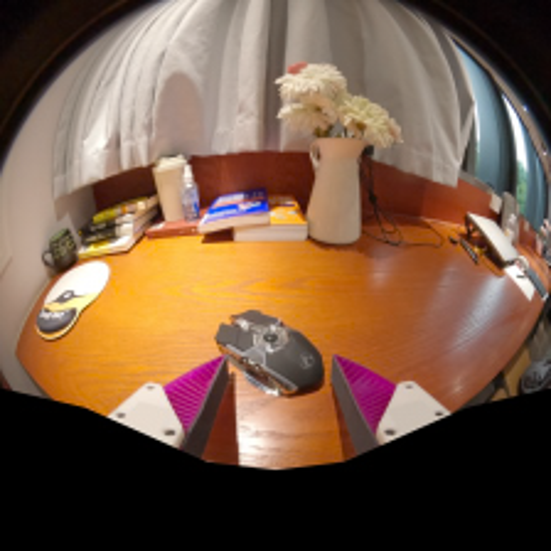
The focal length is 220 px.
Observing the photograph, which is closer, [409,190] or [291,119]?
[291,119]

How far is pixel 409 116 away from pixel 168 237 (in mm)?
680

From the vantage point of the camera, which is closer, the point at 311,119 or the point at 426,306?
the point at 426,306

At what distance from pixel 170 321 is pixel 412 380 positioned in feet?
1.004

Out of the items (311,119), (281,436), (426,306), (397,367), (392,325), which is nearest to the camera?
(281,436)

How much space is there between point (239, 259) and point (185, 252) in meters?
0.123

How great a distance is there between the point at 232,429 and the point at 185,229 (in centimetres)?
43.1

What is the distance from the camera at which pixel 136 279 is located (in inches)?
13.14

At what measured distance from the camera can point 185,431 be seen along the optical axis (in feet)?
0.215

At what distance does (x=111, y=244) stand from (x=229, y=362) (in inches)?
17.09

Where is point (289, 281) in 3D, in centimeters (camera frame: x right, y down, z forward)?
(2.0, 1.0, 33.1)

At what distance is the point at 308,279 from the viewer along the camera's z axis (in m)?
0.337

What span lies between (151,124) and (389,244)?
23.90 inches

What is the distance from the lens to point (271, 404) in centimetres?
17.5

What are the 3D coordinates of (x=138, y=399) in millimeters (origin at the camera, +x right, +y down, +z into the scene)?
(-69, 63, 77)

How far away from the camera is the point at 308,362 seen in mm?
180

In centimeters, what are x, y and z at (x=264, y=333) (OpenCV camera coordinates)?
(-1.1, 5.6, 20.3)

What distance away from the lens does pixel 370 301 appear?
0.956ft

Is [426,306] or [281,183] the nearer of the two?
[426,306]

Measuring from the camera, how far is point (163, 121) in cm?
33.4

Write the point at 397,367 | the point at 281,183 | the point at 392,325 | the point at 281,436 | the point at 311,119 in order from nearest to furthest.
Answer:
the point at 281,436
the point at 397,367
the point at 392,325
the point at 311,119
the point at 281,183

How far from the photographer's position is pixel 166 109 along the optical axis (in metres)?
0.315

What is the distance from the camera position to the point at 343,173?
0.367m
